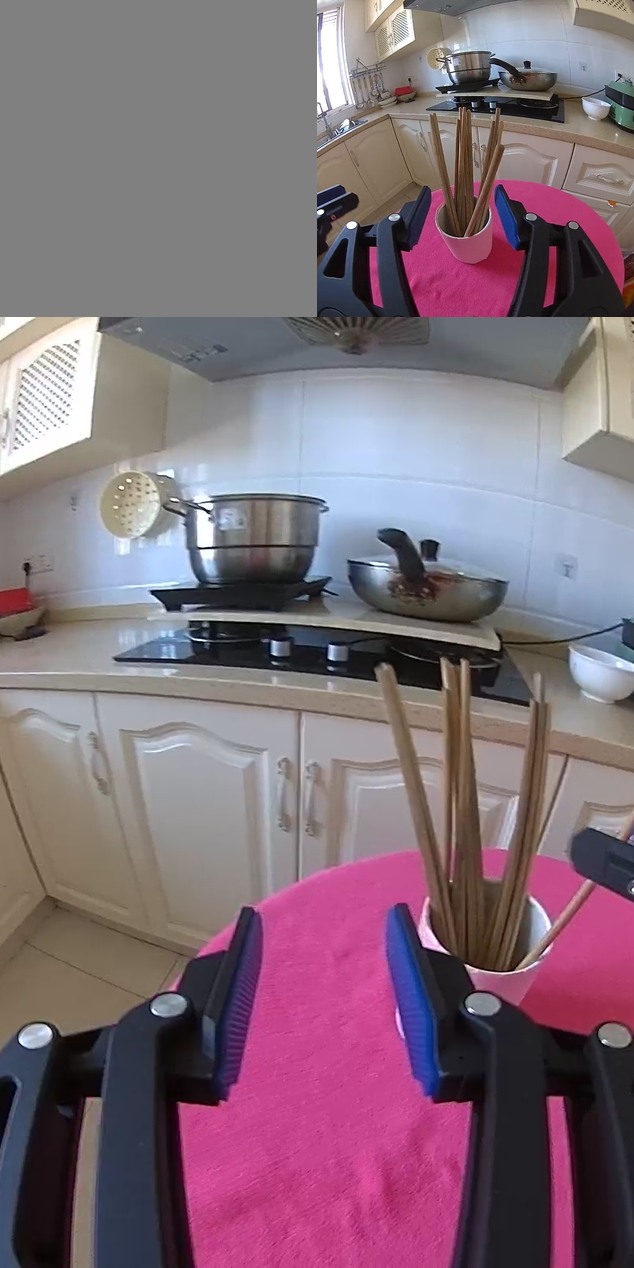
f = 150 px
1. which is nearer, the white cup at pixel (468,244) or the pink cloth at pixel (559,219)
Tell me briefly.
The closer one is the white cup.
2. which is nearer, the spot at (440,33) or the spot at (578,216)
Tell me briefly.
The closer one is the spot at (578,216).
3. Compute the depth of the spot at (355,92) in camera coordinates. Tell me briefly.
Around 104.8 cm.
